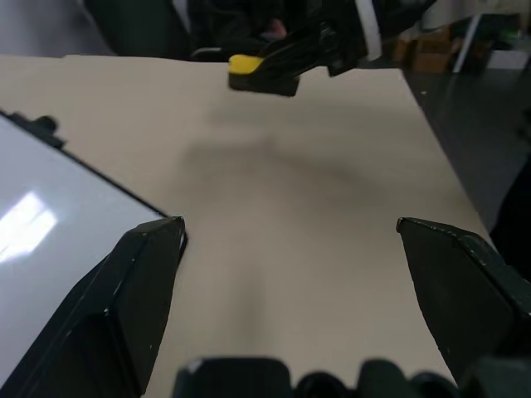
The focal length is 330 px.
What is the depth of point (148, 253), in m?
0.073
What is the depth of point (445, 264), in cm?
7.8
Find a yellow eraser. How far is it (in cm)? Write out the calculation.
Position in the image: (241, 64)
Endpoints: (229, 64), (259, 64)
Span in pixels = 259 − 229 = 30 px
Physical span ≈ 2.5 cm
Distance = focal length × physical span ÷ span in pixels = 330 × 2.5 ÷ 30 = 27.5 cm
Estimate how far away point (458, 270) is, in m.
0.073
